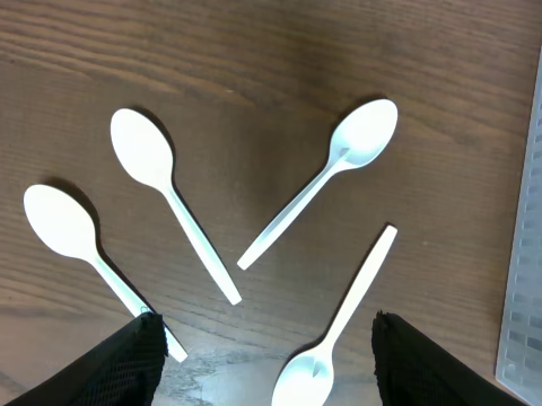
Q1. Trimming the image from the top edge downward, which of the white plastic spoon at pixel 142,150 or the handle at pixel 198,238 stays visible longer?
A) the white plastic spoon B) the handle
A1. B

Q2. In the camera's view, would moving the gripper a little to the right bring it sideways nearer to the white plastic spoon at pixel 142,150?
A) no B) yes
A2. A

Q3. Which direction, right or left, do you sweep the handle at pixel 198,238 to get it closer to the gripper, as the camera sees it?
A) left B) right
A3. B

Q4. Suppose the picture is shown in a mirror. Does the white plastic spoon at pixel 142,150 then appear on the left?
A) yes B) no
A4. B

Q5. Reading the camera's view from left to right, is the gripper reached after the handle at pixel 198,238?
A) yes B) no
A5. A

